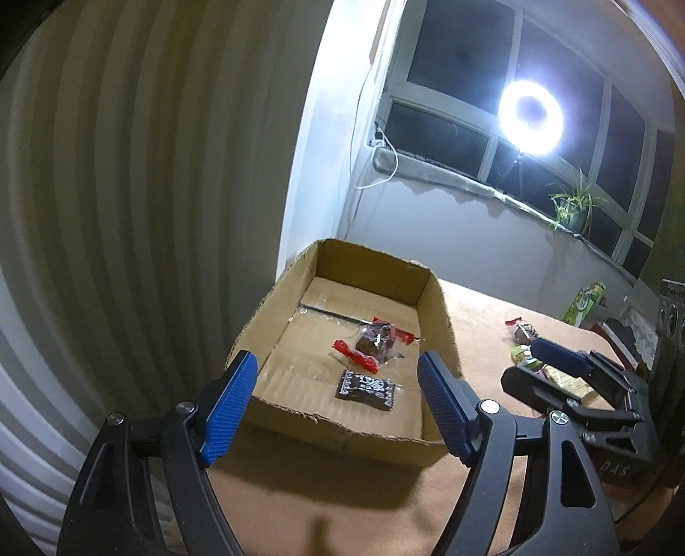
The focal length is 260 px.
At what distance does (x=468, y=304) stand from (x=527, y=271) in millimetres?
656

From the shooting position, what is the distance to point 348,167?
0.606m

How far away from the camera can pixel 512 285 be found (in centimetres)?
86.8

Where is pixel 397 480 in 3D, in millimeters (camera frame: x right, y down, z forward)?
(46, 152, 160)

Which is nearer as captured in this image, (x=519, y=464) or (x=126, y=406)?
(x=519, y=464)

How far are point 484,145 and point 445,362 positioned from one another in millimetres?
1618

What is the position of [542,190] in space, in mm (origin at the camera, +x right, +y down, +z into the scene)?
(843, -391, 789)

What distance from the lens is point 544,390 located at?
0.102 meters

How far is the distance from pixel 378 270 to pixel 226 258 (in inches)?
8.21

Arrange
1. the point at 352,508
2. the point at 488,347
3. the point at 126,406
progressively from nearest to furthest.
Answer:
the point at 352,508, the point at 126,406, the point at 488,347

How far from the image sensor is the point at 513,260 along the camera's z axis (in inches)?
32.40

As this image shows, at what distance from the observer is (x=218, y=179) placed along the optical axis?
0.197 metres

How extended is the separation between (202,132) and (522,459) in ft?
1.436

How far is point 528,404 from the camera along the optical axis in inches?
4.19

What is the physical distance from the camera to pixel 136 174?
0.540 ft

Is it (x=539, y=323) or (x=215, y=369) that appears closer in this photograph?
(x=215, y=369)

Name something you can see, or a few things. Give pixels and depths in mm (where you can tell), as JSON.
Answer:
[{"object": "ring light", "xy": [531, 118]}, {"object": "black patterned packet", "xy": [365, 390], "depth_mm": 216}, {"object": "ribbed radiator", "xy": [107, 214]}, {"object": "brown snack", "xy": [373, 340], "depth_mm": 253}, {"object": "green carton", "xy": [585, 304]}, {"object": "potted plant", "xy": [574, 210]}]

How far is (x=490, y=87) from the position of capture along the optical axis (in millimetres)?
1048
